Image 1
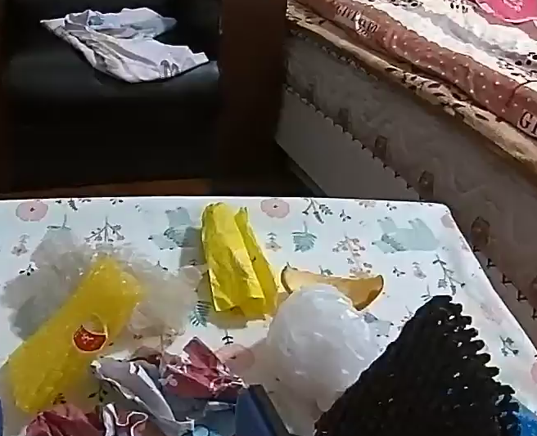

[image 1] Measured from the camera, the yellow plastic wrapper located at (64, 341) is 211 mm away.
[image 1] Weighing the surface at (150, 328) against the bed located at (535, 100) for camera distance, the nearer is the surface at (150, 328).
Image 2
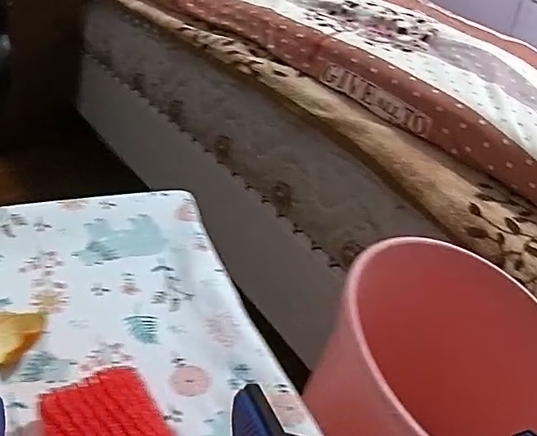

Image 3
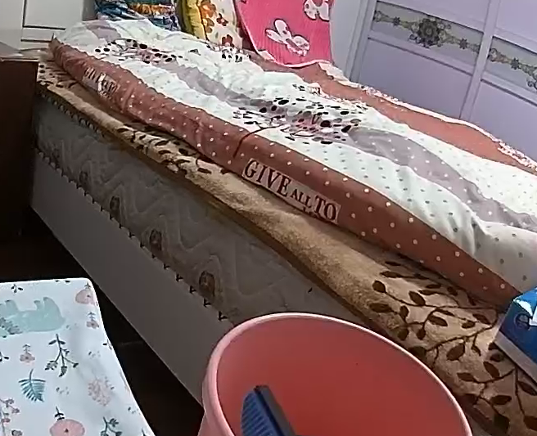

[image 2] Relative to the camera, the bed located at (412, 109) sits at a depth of 662 mm.
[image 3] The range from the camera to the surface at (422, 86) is 2985 mm.
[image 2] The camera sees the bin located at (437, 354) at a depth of 442 mm.
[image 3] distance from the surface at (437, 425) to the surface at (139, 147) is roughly 730 mm
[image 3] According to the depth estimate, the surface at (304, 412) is 467 mm from the camera.
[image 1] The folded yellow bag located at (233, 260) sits 316 mm from the camera.
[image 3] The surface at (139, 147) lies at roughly 929 mm from the camera.
